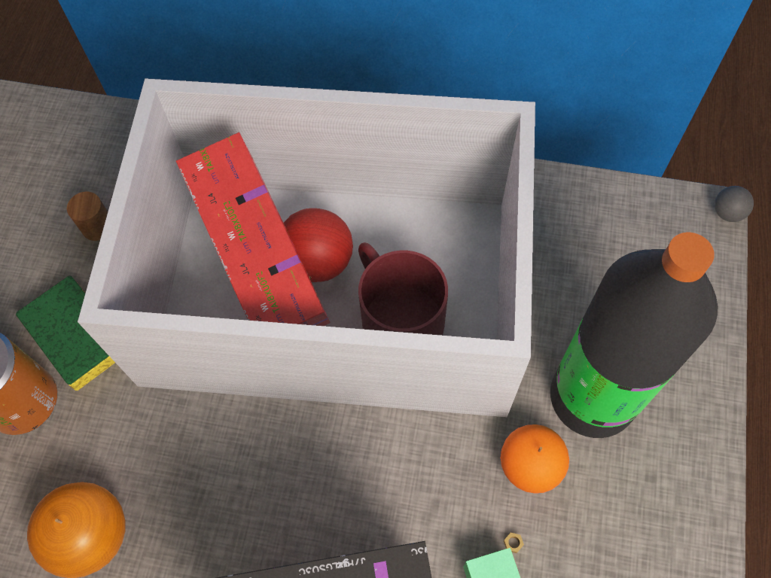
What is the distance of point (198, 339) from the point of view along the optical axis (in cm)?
69.7

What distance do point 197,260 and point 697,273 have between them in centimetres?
54.8

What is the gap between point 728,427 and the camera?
807mm

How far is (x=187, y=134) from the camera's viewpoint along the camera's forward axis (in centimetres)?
85.1

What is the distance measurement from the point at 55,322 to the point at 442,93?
0.77m

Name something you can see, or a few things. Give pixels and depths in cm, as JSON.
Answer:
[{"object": "sponge", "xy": [65, 333], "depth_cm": 83.8}, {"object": "nut", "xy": [517, 538], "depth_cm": 76.0}]

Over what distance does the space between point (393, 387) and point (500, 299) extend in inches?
6.21

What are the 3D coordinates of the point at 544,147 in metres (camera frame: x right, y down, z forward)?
(0.282, -0.251, 1.436)

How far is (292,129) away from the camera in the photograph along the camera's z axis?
826mm

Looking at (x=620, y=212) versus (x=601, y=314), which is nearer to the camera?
(x=601, y=314)

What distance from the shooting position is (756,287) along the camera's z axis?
6.142 ft

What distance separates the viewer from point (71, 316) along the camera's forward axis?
2.775 ft

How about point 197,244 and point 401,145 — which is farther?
point 197,244

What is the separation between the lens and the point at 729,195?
879 millimetres

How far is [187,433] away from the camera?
2.679 ft

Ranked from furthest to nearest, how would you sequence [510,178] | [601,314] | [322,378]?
1. [510,178]
2. [322,378]
3. [601,314]

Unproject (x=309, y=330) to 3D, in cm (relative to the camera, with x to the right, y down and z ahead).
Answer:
(-6.4, 3.5, 67.7)

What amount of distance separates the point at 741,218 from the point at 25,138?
0.83 meters
